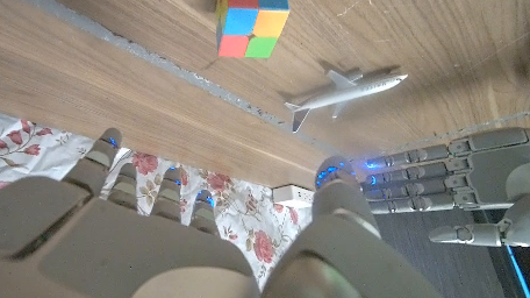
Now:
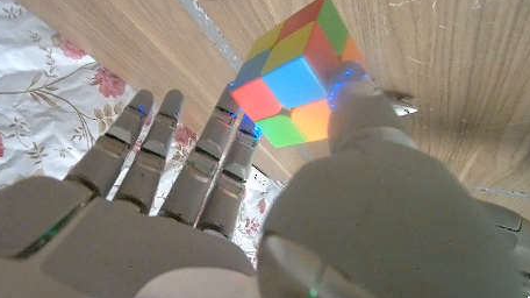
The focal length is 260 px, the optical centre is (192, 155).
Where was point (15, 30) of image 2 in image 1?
[67, 151]
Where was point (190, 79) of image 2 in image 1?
[207, 131]
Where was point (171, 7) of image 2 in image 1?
[178, 86]
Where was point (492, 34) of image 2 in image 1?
[427, 0]
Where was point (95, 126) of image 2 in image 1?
[144, 201]
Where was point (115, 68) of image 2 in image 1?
[146, 148]
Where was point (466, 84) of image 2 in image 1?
[435, 39]
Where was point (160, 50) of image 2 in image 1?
[178, 119]
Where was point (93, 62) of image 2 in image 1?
[127, 151]
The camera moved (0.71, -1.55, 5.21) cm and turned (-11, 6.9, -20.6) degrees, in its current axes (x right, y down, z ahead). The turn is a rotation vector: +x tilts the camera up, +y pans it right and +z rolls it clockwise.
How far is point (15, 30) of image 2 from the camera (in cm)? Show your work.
Same point in image 1: (67, 151)
Lens distortion: small, but non-square pixels can throw off triangulation
Depth by eye ≈ 38.2 cm
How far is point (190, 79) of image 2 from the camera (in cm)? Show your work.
Same point in image 1: (207, 131)
Lens distortion: small, but non-square pixels can throw off triangulation
Depth by eye ≈ 42.1 cm
